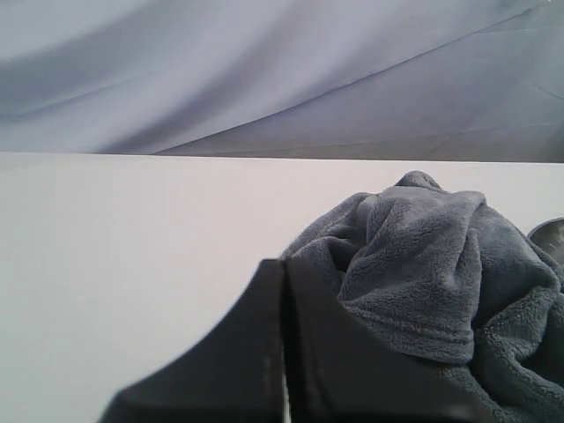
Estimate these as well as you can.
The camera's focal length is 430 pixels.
The towel at [423, 265] has a depth from the camera of 11.9 in.
In the photo, the towel at [423, 265] is found to the right of the gripper.
